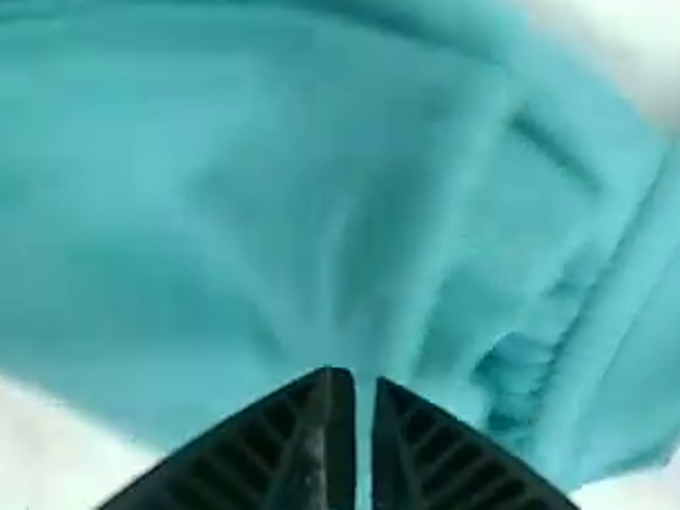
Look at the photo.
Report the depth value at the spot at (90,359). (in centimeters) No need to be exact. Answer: 18 centimeters
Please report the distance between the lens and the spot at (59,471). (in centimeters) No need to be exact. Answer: 21 centimeters
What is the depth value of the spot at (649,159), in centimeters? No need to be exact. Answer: 15 centimeters
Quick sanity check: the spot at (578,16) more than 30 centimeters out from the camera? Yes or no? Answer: No
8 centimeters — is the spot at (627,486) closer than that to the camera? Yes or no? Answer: No
